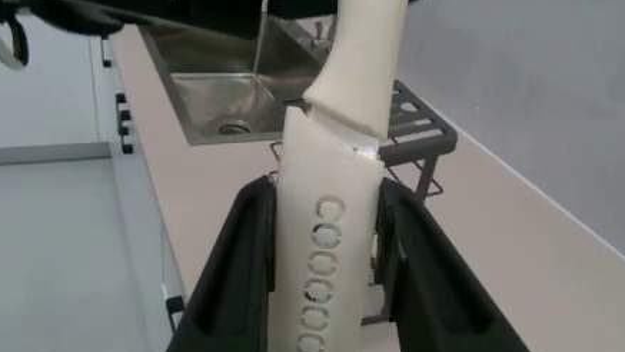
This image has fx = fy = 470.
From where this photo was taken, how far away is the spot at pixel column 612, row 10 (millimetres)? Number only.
646
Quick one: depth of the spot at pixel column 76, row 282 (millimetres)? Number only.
1340
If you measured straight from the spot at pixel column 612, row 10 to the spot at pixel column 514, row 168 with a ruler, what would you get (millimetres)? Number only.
245
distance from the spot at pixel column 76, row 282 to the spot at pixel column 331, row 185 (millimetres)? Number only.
1459
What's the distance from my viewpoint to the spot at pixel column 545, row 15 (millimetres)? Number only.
740
